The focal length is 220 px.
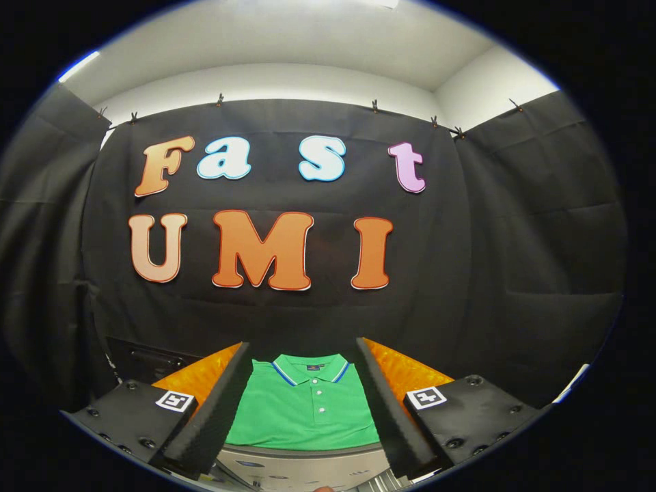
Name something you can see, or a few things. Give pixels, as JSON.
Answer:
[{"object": "plain white ceiling", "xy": [298, 41]}]

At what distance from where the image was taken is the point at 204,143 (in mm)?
764

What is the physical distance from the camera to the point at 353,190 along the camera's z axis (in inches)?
34.54

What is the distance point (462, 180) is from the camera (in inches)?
37.07

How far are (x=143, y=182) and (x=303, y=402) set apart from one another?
1103 millimetres

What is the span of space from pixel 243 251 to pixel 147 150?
79.8cm

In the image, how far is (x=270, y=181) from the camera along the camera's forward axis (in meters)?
0.818

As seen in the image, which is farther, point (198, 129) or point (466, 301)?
point (466, 301)

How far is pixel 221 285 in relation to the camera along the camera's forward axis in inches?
29.71

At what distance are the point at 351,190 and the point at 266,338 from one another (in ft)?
2.513

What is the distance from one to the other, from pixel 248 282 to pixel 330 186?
21.29 inches

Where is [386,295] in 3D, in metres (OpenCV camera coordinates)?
(0.250, 0.237, 0.886)

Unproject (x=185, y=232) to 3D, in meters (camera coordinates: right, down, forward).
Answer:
(-0.556, -0.063, 0.734)

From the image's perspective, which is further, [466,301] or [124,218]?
[466,301]

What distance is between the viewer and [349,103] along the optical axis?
0.935 meters

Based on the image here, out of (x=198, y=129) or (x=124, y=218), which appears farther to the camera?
(x=198, y=129)

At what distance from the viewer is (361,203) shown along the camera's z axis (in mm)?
881

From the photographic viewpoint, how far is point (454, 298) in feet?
3.016
